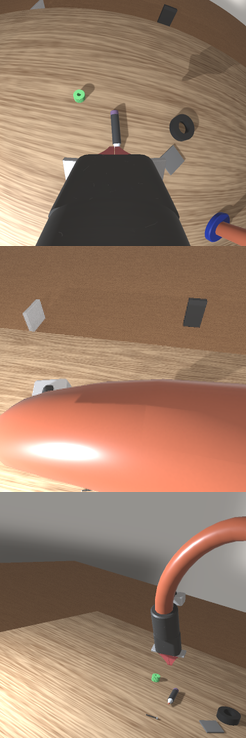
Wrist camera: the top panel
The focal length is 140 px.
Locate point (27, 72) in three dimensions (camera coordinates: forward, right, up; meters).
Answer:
(0.296, -0.242, 0.131)

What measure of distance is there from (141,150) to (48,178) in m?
0.20

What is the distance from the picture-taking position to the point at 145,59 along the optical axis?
1.207ft

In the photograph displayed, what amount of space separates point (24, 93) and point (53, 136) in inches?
5.36

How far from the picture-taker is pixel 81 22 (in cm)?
37.6

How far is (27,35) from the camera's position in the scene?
0.33 metres

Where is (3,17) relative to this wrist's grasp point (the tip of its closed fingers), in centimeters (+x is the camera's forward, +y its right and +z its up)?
(17.5, -50.2, 50.7)

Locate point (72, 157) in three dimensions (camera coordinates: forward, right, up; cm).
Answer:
(26.6, -9.8, -6.8)

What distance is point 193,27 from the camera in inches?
65.72

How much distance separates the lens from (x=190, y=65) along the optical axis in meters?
0.40

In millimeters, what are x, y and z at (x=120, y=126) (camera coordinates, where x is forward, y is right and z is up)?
(301, -6, -8)

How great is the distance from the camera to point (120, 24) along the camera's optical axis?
1.308 feet

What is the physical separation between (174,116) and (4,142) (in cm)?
40.3

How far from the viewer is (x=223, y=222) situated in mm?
254

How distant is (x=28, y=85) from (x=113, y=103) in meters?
0.21

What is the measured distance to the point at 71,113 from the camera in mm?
290

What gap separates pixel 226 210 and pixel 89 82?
0.53 m

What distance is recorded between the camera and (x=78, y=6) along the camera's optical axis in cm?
138.0

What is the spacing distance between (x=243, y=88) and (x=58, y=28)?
0.73m
